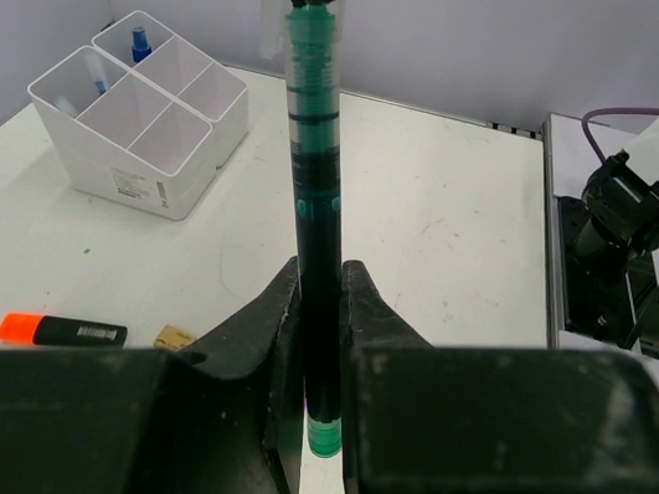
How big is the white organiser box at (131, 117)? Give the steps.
Physical size ≈ 21.9 cm
Opposite edges: (79, 189), (186, 42)
Size in the image = √((186 − 79)² + (189 − 42)²) = 182 px
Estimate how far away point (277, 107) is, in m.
0.709
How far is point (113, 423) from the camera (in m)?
0.032
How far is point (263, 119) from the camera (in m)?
0.687
